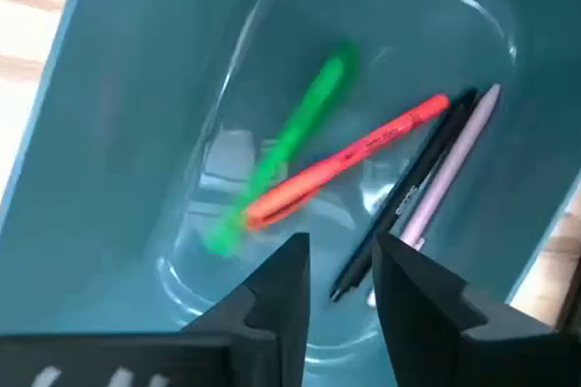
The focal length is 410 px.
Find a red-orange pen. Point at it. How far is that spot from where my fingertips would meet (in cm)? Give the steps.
Where the fingertips would meet: at (346, 249), depth ~ 10.9 cm
Red-orange pen: at (351, 159), depth ~ 22.9 cm
Ahead = object depth - fingertip depth = 22.9 - 10.9 = 12.0 cm
Right of the fingertips ~ 1.4 cm
Down from the fingertips ~ -3.0 cm
Total distance = sqrt(ahead**2 + right**2 + down**2) = sqrt(12.0**2 + 1.4**2 + (-3.0)**2) = 12.4 cm
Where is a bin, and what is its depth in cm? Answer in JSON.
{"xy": [126, 142], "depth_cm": 17.2}
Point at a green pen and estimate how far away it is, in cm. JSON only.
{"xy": [289, 153], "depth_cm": 23.8}
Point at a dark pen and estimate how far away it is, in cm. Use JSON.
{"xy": [407, 184], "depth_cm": 23.6}
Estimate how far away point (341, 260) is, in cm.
25.2
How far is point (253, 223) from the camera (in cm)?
24.0
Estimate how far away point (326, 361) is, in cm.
26.1
